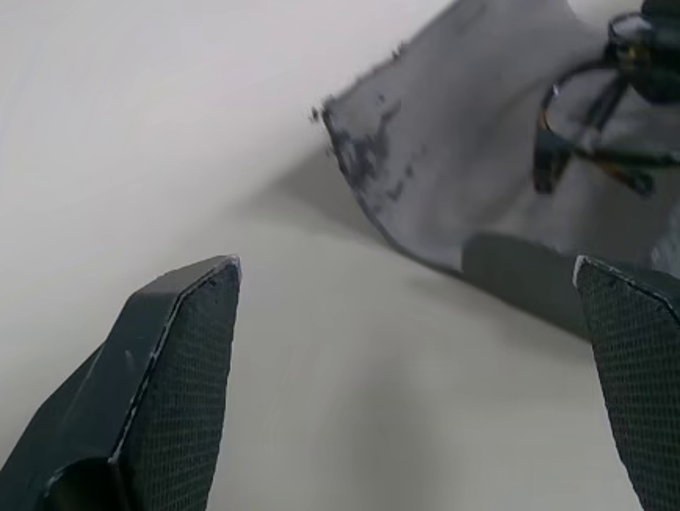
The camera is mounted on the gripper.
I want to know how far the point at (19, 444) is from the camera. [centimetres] Looks like 6.2 cm.
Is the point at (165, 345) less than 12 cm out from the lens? Yes
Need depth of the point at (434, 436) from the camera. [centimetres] Looks like 15.2 cm.
